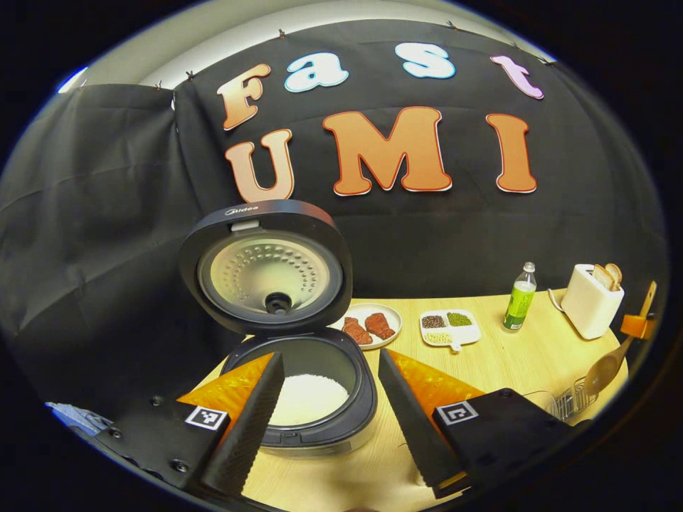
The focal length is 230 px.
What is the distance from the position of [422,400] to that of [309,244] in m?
0.217

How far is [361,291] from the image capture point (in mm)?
809

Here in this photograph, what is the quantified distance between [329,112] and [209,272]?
63.6 centimetres

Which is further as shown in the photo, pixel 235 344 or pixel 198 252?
pixel 235 344

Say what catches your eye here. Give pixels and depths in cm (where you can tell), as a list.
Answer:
- wooden spoon (603, 368)
- wire chopstick holder (569, 397)
- black rice cooker (323, 427): 18.5 cm

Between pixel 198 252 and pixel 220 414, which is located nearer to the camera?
pixel 220 414

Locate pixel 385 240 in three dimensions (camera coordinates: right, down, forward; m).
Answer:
(0.142, -0.058, 0.709)

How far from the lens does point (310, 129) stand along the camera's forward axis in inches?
24.54

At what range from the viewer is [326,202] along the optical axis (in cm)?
71.8

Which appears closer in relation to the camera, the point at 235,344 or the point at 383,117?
the point at 383,117

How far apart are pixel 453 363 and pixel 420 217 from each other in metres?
0.467

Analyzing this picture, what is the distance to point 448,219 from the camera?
0.628m

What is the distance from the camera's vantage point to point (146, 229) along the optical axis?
1.933ft

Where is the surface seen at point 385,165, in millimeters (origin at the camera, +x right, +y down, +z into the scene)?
(132, -295, 598)

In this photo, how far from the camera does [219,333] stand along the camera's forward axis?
99.6 centimetres

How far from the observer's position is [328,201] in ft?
2.349

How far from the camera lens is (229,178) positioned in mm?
843

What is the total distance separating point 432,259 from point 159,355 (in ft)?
3.577
